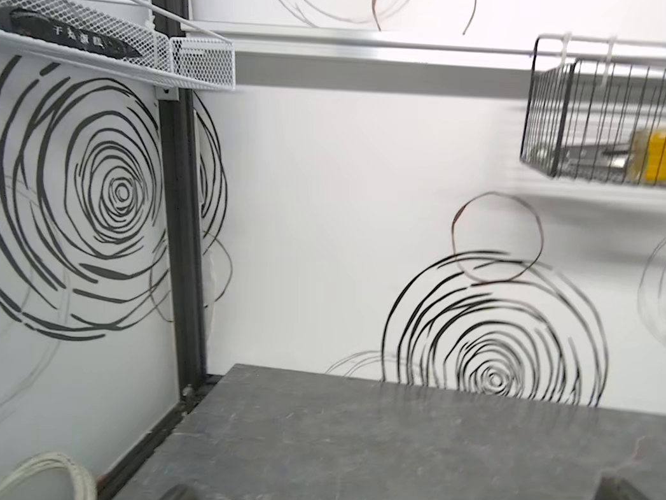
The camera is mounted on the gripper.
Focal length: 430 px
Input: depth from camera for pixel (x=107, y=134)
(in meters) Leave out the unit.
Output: 0.479
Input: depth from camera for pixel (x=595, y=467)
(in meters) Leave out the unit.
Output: 0.425
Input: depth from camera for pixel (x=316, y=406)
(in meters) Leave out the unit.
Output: 0.527
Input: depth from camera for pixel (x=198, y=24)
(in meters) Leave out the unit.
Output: 0.512
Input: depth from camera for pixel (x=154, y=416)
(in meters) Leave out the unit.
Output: 0.570
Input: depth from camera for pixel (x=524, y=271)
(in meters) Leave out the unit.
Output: 0.543
